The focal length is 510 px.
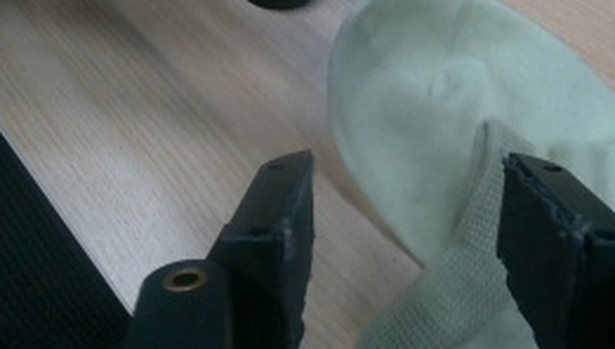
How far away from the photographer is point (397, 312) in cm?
12.8

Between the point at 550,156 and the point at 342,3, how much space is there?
0.084 m

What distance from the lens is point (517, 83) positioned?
0.152 meters

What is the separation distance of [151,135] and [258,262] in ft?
0.321

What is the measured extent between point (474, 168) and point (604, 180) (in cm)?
3.6

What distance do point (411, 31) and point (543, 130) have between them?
1.96 inches

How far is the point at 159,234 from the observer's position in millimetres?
144

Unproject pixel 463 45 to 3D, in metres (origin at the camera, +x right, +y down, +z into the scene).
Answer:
(0.049, -0.040, 0.156)

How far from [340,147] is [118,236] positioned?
0.215 feet

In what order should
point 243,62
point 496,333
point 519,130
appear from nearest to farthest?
point 496,333
point 519,130
point 243,62

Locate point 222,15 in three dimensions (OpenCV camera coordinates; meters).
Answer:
(-0.028, -0.053, 0.175)

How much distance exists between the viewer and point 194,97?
0.162 metres

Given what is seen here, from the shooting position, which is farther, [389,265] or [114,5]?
[114,5]

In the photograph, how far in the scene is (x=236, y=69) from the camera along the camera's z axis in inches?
6.48

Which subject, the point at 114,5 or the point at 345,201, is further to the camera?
the point at 114,5

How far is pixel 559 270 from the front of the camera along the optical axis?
0.229 ft

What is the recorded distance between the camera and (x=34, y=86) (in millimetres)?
169

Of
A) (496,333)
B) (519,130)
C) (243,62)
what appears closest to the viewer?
(496,333)

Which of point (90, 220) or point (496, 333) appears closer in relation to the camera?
point (496, 333)

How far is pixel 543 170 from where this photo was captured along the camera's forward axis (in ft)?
0.275

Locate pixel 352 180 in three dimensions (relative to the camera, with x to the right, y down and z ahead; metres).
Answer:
(0.013, 0.002, 0.145)

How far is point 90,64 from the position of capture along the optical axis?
171 mm
